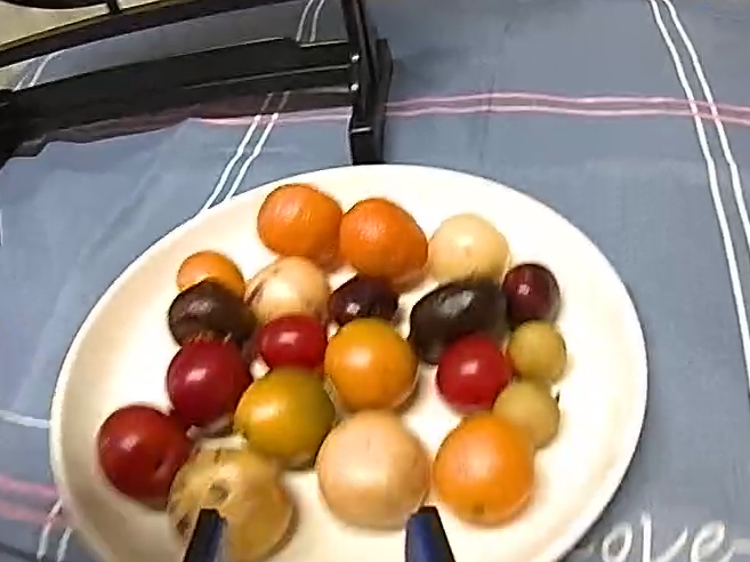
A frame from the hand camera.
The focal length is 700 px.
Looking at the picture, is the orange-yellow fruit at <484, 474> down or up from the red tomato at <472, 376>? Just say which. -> down
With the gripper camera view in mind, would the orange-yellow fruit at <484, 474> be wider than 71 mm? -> No.
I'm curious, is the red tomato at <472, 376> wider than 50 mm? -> No.
